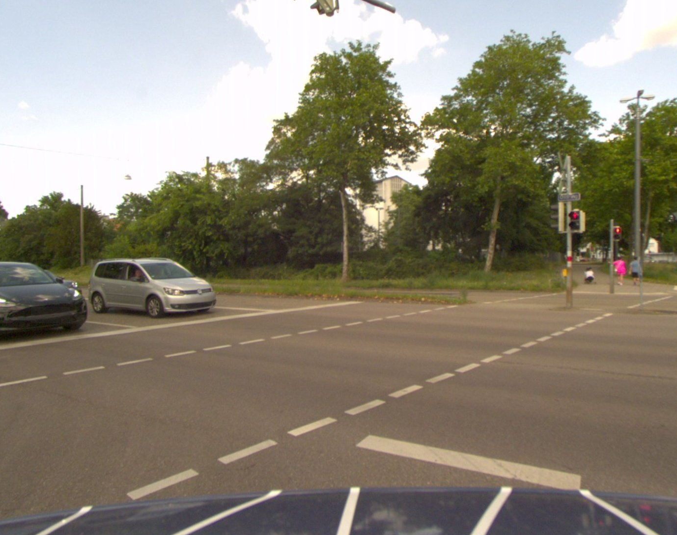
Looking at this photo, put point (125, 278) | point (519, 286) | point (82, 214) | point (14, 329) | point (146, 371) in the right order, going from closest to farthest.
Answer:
point (146, 371) < point (14, 329) < point (125, 278) < point (519, 286) < point (82, 214)

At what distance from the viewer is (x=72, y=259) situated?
196ft

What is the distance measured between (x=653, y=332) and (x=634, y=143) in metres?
29.6

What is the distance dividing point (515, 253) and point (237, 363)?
34.1 metres

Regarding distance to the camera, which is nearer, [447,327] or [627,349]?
[627,349]

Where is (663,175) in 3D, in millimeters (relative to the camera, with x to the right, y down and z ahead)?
(22661, -6418, 30199)

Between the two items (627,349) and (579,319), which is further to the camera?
(579,319)

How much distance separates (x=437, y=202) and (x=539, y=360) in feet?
94.5

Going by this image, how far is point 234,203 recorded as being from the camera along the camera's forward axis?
34368 mm

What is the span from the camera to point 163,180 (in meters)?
38.3

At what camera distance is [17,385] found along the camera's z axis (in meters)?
6.42

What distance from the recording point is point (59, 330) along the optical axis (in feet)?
31.3

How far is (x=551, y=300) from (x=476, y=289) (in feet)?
16.3

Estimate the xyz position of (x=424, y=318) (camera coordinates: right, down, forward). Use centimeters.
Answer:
(230, 135, 1180)

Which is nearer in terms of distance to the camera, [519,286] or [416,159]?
[519,286]

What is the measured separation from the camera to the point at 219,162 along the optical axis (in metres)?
37.2

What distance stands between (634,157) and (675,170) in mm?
3143

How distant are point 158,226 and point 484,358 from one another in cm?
3214

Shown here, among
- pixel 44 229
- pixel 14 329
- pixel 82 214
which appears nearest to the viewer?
pixel 14 329

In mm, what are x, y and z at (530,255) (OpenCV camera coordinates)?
(14683, -905, 33491)

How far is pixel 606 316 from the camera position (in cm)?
1157

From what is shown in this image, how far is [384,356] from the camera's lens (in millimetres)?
7506

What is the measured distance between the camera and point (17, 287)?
1071cm
